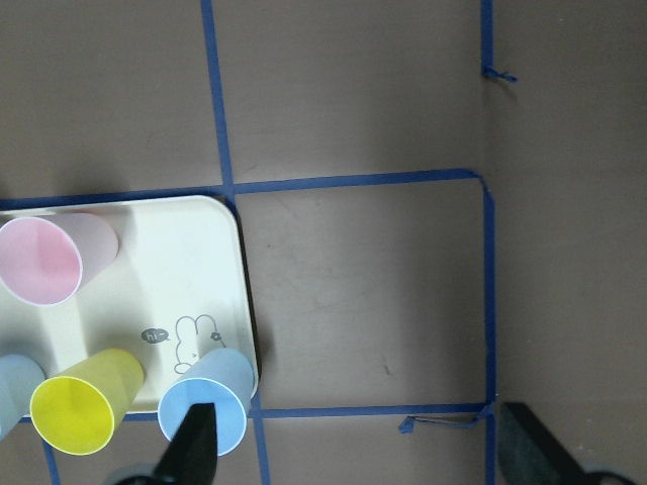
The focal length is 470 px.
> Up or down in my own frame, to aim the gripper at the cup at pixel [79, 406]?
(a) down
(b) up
a
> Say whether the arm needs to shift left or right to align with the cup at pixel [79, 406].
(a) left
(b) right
a
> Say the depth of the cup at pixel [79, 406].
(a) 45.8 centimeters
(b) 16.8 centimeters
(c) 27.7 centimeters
a
